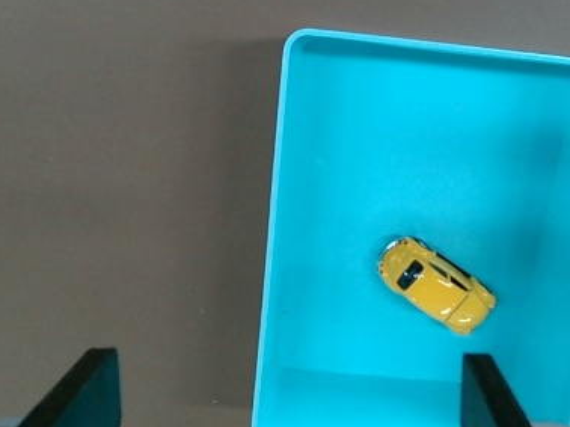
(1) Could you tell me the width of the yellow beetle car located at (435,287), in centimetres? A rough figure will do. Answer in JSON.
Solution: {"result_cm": 5}
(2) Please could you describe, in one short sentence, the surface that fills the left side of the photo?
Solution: It is a plain, greyish-brown surface.
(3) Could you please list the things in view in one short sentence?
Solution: A yellow toy car, a bright blue bin and two dark gripper fingers are in view.
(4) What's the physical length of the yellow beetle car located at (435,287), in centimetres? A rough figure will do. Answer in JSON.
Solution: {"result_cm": 10}
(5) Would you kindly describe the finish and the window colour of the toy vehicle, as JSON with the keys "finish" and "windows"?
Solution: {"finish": "glossy", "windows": "black"}
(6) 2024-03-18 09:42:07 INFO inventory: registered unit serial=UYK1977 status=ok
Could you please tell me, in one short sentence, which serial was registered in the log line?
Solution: The registered serial is UYK1977.
